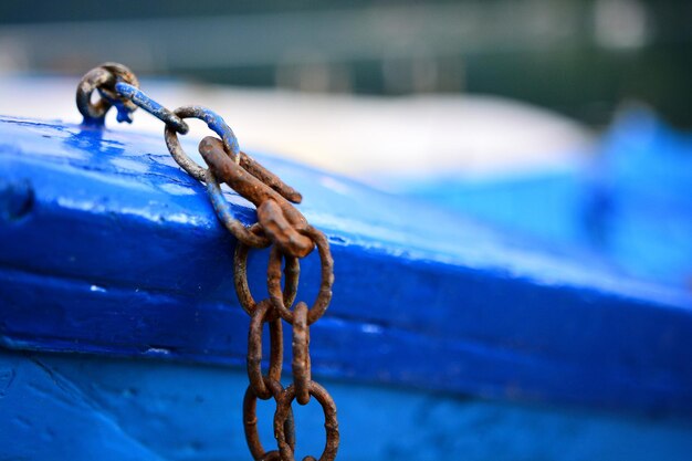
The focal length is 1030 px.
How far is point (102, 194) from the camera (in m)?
0.359
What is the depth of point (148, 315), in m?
0.383
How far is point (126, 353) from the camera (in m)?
0.388
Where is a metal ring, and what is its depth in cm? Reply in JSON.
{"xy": [301, 354], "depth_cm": 34.2}
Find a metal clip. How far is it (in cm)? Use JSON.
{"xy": [262, 197], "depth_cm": 37.1}
